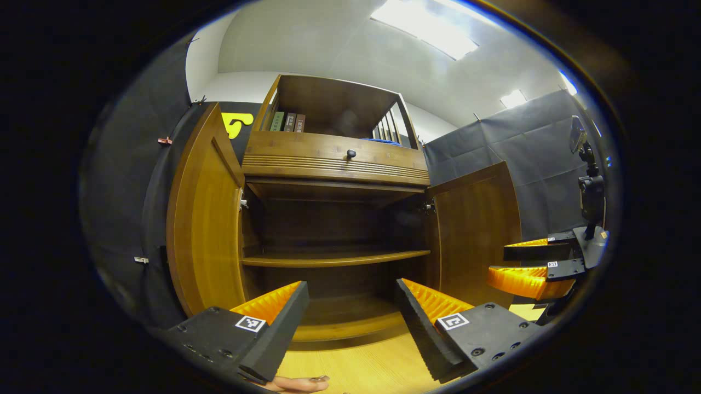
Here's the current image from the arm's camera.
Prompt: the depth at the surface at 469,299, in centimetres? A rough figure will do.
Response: The surface at 469,299 sits about 31 centimetres away.

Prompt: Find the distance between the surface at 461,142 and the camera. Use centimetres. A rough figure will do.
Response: The surface at 461,142 sits about 117 centimetres away.

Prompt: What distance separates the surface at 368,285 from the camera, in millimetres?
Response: It's about 764 millimetres away.

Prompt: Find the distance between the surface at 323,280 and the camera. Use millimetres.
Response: 706 millimetres.

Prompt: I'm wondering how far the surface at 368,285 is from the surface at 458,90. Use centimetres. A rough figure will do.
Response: I get 267 centimetres.

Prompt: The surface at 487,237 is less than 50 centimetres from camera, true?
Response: Yes.

